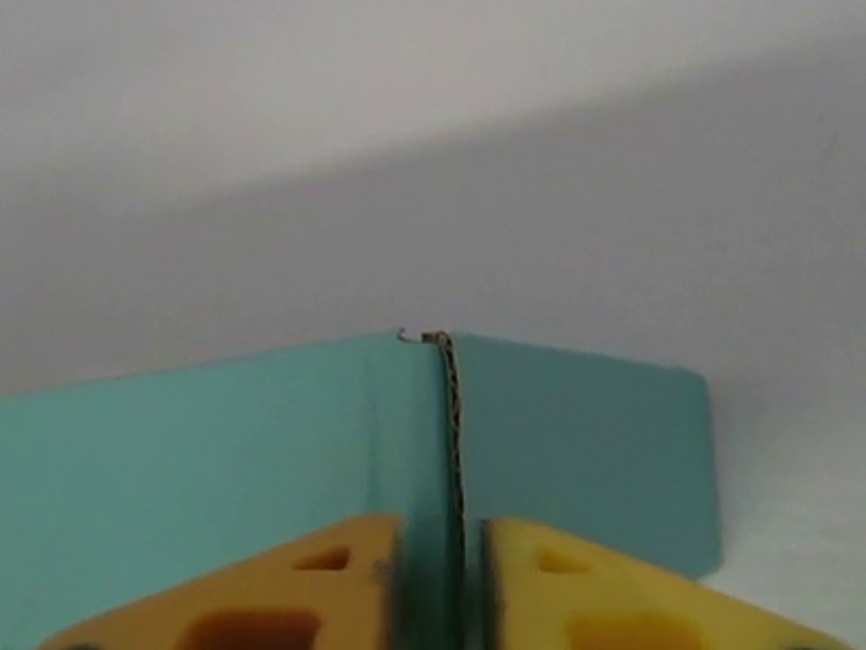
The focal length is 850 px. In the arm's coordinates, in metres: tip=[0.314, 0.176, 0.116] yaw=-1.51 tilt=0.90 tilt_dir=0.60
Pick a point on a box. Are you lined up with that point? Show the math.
Box: at (129, 488)
Going straight down, the gripper lands at: (453, 568)
Gap right in the picture ≈ -0.061 m
Gap up in the picture ≈ 0.009 m
Picture right, in the arm's axes = (cos(yaw), sin(yaw)) = (cos(-1.51), sin(-1.51)) = (0.061, -0.998)
Picture up, in the arm's axes = (-sin(yaw), cos(yaw)) = (0.998, 0.061)
Move = gap right × picture right + gap up × picture up = -0.061 × (0.061, -0.998) + 0.009 × (0.998, 0.061) = (0.005, 0.061) m
New position = tip + move = (0.314, 0.176) + (0.005, 0.061) = (0.319, 0.237) m
Distance to move = √(0.005² + 0.061²) = 0.061 m
Lined up (within 0.02 m)? 0.061 ≥ 0.02, so no
